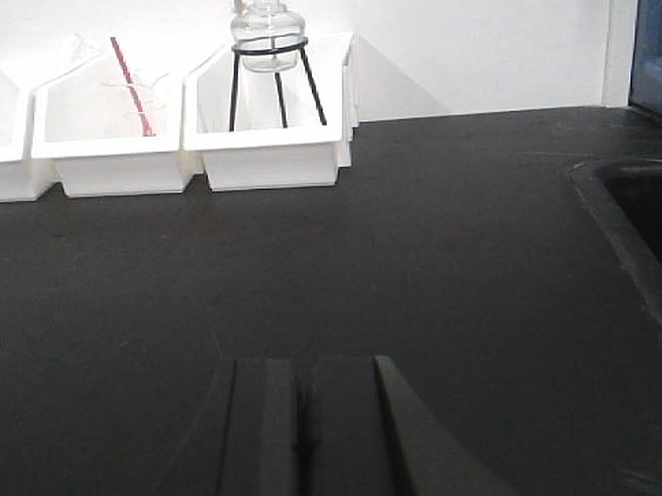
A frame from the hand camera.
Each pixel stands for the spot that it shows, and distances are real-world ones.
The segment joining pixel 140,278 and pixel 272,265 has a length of 11 centimetres.
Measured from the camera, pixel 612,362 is 39 centimetres away.
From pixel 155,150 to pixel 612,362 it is 44 centimetres.
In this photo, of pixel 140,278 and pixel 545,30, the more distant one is pixel 545,30.
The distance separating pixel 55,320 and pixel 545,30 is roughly 61 centimetres.
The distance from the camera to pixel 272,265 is 53 centimetres.
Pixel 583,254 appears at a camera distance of 50 centimetres.
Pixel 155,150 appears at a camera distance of 64 centimetres.
